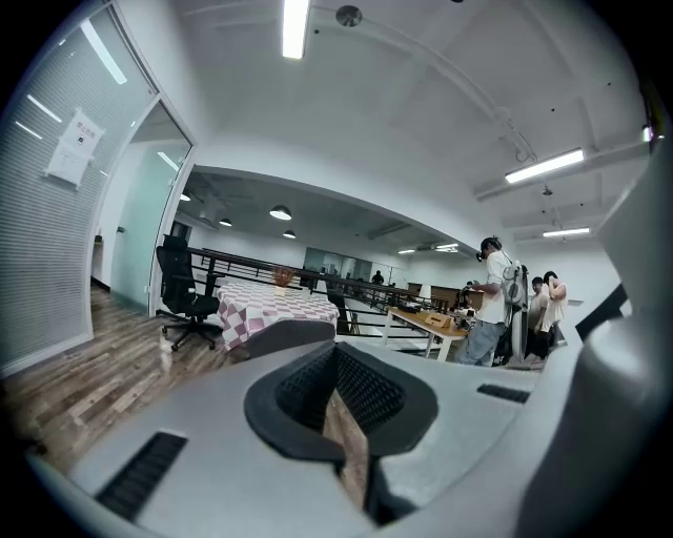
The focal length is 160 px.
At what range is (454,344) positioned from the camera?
115.27 inches

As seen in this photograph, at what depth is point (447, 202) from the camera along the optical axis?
2.601 m

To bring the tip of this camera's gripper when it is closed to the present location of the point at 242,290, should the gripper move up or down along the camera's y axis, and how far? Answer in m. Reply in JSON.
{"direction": "down", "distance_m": 0.144}

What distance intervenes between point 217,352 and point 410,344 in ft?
9.281

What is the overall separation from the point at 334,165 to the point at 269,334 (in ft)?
7.528

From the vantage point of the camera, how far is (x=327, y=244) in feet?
20.628

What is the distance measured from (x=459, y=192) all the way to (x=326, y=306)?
3.592 meters

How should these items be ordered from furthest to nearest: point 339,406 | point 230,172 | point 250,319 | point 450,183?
1. point 450,183
2. point 230,172
3. point 339,406
4. point 250,319

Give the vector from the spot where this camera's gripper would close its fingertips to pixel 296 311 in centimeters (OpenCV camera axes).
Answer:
(-26.3, 24.2, 88.7)

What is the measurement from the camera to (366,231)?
6576 mm

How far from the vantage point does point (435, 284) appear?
6.068m

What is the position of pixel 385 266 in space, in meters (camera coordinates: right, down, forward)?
(2.270, 0.002, 6.985)

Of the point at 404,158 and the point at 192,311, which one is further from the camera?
the point at 404,158

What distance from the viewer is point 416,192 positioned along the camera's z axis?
94.81 inches

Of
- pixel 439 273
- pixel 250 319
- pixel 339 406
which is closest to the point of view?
pixel 250 319

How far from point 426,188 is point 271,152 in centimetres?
260.7

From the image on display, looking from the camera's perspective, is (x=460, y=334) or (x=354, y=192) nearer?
(x=460, y=334)

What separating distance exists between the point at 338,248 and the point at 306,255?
51.25 inches

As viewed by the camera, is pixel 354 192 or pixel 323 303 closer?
pixel 323 303

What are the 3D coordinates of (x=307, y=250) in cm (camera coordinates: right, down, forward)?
(-110.5, -63.3, 628.8)

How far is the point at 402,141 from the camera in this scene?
7.633 feet

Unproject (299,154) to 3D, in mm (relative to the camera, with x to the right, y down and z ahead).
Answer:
(-508, -1579, 1950)

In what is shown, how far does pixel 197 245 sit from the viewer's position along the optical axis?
5.272 m

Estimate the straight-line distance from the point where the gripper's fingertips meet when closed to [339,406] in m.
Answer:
1.468

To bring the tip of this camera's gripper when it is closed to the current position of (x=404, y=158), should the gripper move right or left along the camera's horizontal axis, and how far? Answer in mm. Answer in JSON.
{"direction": "right", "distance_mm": 1206}

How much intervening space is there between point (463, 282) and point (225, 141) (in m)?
7.913

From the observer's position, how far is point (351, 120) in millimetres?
2108
